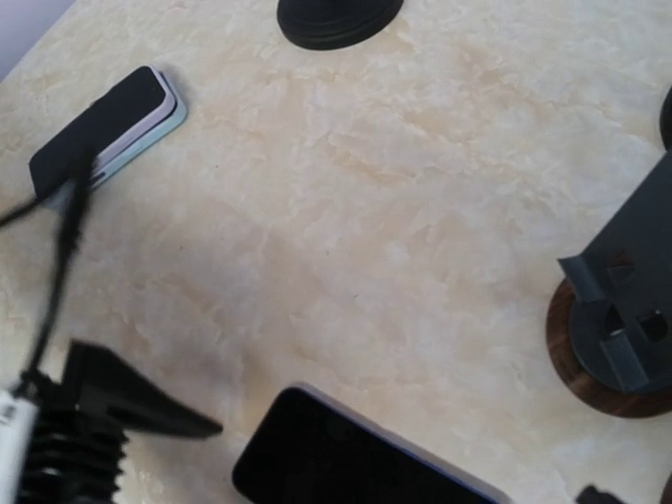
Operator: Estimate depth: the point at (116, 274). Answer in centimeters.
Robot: The point at (116, 274) lies at roughly 39.6 centimeters from the camera.
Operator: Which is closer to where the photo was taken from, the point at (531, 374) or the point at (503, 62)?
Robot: Looking at the point at (531, 374) and the point at (503, 62), the camera sits closer to the point at (531, 374).
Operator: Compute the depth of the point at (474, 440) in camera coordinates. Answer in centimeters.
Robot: The estimated depth of the point at (474, 440) from the camera is 27.3 centimeters.
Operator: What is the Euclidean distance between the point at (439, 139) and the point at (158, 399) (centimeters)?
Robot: Going straight from the point at (439, 139) to the point at (158, 399) covers 24.2 centimeters.
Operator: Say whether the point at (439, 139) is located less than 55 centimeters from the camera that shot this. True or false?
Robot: true
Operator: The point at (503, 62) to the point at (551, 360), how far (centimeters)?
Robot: From the point at (503, 62) to the point at (551, 360) it is 21.7 centimeters.
